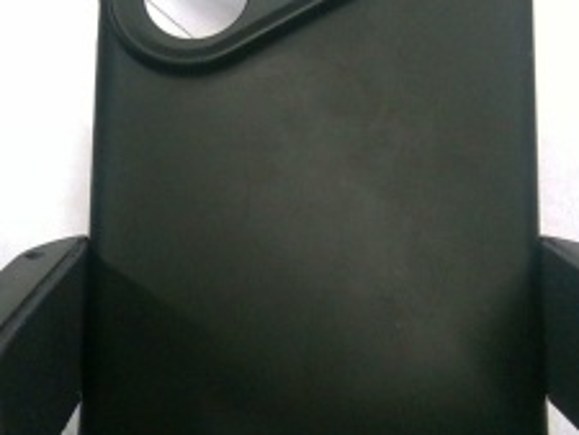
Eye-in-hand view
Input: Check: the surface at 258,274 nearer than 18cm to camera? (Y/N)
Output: Y.
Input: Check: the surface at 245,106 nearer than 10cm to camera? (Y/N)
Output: Y.
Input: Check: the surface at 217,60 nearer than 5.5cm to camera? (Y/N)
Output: N.
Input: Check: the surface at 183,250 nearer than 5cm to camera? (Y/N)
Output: N.
